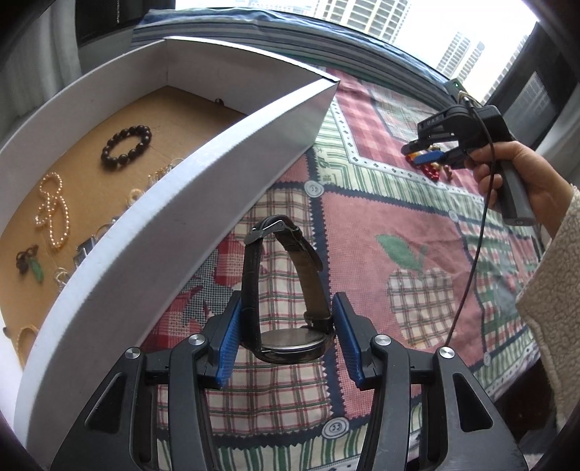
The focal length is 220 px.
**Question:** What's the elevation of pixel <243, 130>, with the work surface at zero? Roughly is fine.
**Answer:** Its height is 10 centimetres.

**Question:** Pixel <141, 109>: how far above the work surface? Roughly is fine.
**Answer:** It's 0 centimetres up.

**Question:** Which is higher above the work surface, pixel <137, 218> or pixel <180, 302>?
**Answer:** It's pixel <137, 218>.

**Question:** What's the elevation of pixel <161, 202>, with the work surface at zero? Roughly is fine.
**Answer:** Its height is 10 centimetres.

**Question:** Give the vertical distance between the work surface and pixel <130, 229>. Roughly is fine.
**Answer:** It's 10 centimetres up.

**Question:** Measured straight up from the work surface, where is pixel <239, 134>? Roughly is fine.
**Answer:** Its height is 10 centimetres.

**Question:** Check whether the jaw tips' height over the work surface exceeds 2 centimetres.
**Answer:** yes

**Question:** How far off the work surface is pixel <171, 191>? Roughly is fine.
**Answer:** It's 10 centimetres up.

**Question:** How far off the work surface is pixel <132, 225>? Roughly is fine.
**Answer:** Its height is 10 centimetres.

